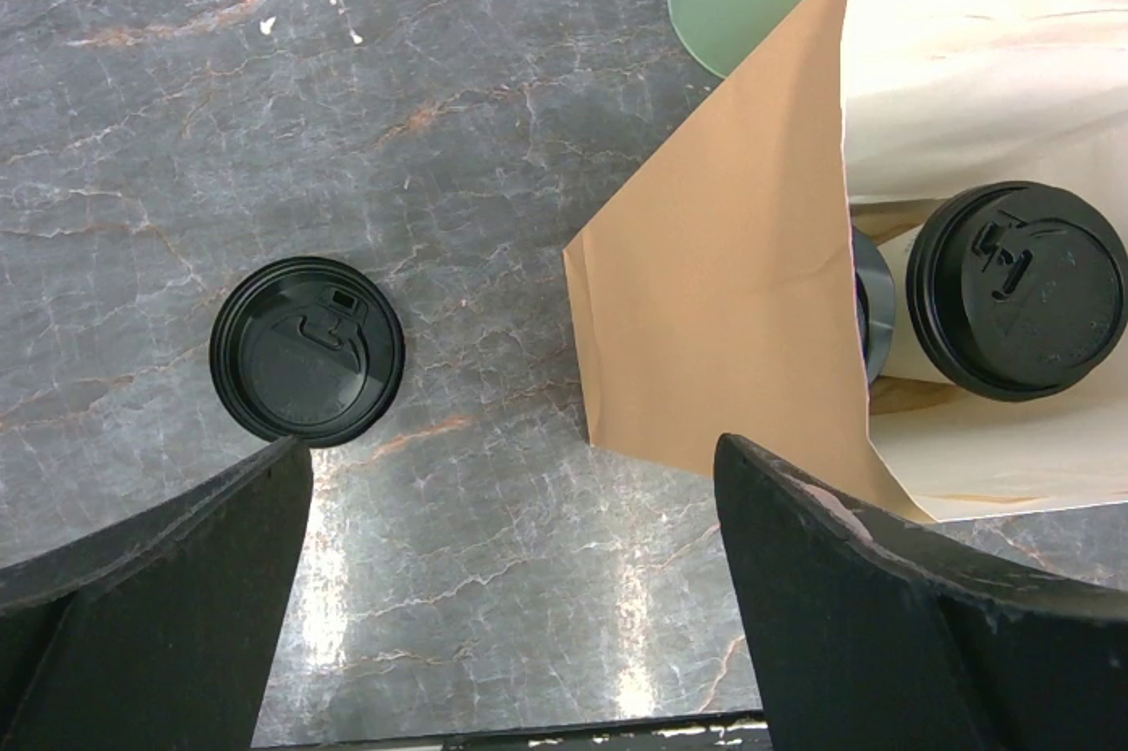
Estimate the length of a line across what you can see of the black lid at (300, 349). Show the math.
Actual size ≈ 9.2 cm
Opposite edges: (213, 338), (403, 363)
Size in pixels = √((403 - 213)² + (363 - 338)²) = 192 px
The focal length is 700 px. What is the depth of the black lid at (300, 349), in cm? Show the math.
Depth = focal length × actual size / size in pixels = 700 × 9.2 / 192 = 33.5 cm
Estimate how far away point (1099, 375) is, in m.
0.287
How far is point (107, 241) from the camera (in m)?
0.359
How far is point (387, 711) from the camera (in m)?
0.364
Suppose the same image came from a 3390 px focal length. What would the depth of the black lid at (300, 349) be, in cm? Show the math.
Depth = focal length × actual size / size in pixels = 3390 × 9.2 / 192 = 162.4 cm
